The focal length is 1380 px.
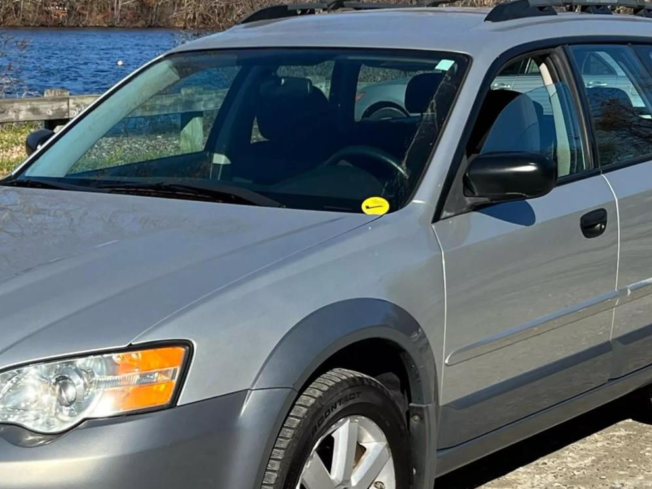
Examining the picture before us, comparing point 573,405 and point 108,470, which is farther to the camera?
point 573,405

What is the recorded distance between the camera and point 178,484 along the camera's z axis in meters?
3.27

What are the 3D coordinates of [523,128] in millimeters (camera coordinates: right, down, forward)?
(665, -392, 4757)

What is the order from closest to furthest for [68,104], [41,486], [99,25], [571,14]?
[41,486] → [571,14] → [68,104] → [99,25]

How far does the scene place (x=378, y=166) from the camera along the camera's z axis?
4357mm

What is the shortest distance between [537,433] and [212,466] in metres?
2.01

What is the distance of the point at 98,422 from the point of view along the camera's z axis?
3218 millimetres

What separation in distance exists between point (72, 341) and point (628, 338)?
2.54 metres

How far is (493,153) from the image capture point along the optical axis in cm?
434

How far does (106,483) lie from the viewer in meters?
3.17

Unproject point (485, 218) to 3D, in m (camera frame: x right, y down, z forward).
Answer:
(0.50, -0.08, 4.40)

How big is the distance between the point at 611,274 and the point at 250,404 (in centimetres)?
200

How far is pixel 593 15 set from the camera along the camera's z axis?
5662mm

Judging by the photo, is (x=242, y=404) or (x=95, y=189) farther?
(x=95, y=189)

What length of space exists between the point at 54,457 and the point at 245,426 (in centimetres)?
49

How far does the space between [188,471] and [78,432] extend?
29 centimetres

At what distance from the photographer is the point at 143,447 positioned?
320cm

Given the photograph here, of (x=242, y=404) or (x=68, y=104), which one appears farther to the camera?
(x=68, y=104)

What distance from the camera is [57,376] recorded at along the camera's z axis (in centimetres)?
327

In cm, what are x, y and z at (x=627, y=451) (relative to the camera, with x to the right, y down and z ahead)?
(122, 84, 570)

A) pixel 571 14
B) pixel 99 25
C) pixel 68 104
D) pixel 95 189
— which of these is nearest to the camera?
pixel 95 189

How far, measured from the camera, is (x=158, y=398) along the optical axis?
328 cm

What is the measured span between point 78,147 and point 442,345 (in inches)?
66.6
